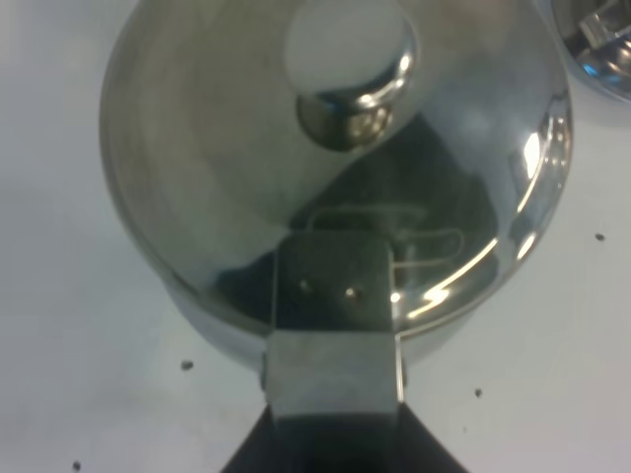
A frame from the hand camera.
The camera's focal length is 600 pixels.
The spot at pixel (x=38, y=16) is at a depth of 10 in.
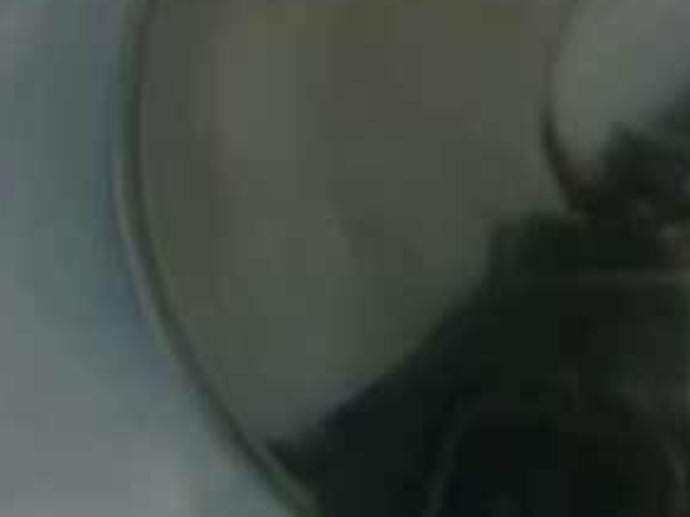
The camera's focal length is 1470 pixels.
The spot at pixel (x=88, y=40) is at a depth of 8 in.
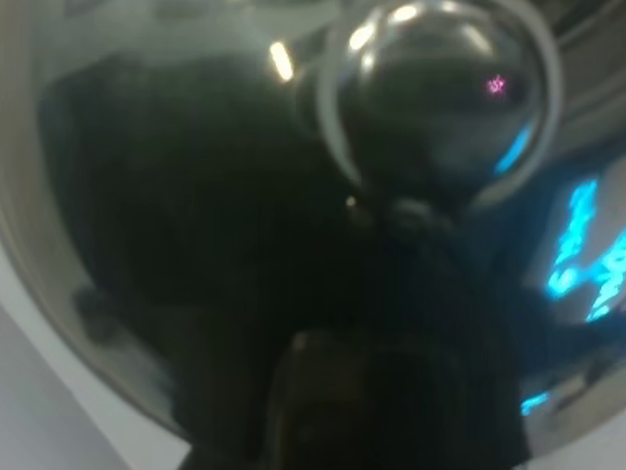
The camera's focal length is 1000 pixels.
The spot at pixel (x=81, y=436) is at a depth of 16 in.
